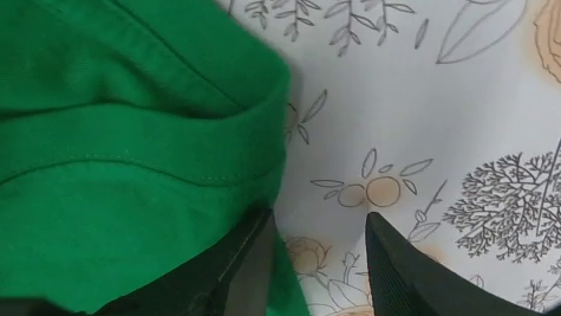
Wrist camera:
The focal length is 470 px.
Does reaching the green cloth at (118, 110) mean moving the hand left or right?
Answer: left
